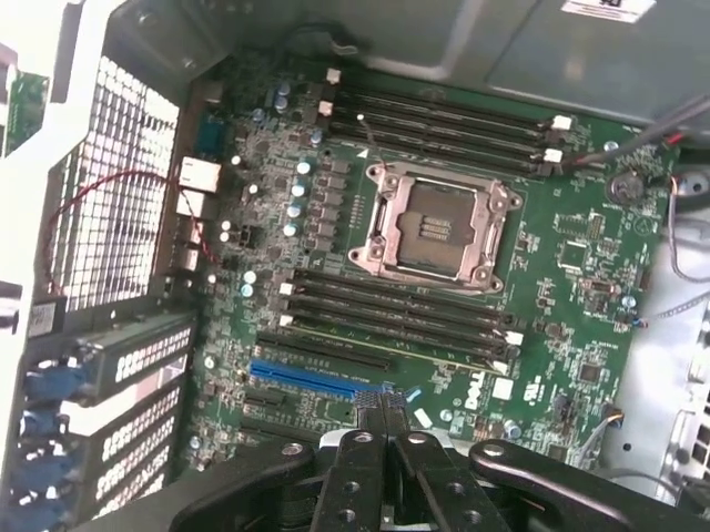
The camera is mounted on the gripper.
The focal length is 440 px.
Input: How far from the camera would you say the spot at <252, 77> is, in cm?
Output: 29 centimeters
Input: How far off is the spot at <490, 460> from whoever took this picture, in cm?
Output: 10 centimeters
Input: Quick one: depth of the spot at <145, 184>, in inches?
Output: 9 inches
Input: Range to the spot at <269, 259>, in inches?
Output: 12 inches
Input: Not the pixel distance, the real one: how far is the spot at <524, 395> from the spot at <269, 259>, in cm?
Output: 19 centimeters
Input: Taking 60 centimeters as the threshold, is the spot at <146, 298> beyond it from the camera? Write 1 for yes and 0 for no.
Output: 0
